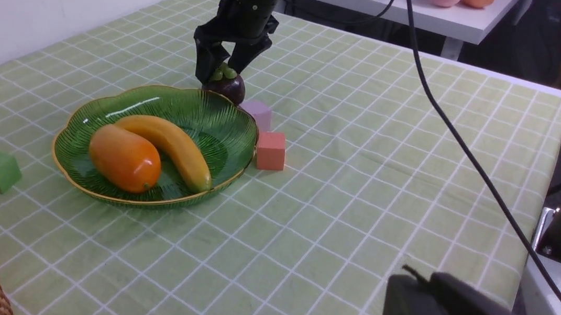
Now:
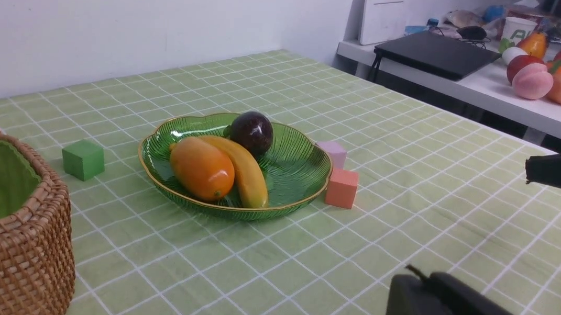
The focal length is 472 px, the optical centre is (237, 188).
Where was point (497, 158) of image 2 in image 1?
[417, 83]
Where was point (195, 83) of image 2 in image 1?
[104, 49]
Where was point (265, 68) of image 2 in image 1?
[177, 17]
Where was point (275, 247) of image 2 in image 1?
[213, 229]
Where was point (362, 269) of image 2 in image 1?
[299, 234]
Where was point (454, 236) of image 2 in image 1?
[382, 180]
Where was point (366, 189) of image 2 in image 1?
[296, 144]
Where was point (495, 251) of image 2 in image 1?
[421, 188]
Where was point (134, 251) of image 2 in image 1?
[70, 265]
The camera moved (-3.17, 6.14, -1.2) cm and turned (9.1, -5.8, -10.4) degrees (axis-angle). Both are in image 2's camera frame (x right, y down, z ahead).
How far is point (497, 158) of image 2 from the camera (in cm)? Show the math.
Same point in image 1: (417, 83)
Lens distortion: small
Corrected for the turn = (417, 83) rotated by (-9.1, 5.8, 10.4) degrees = (480, 196)
Parallax in y = 196 - 158 = 38 px
Pixels from centre = 196 - 188 = 8 px
Depth = (focal length * move down - pixels from centre * move ahead) / parallax = (472 * 6.14 - 8 * (-1.2)) / 38 = (2898.08 - (-9.6)) / 38 = 2907.68 / 38 = 76.5 cm
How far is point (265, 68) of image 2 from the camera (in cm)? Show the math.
Same point in image 1: (177, 17)
Lens distortion: small
Corrected for the turn = (177, 17) rotated by (-9.1, 5.8, 10.4) degrees = (250, 95)
Parallax in y = 95 - 68 = 27 px
Pixels from centre = 95 - 188 = -93 px
Depth = (focal length * move down - pixels from centre * move ahead) / parallax = (472 * 6.14 - (-93) * (-1.2)) / 27 = (2898.08 - 111.6) / 27 = 2786.48 / 27 = 103.2 cm
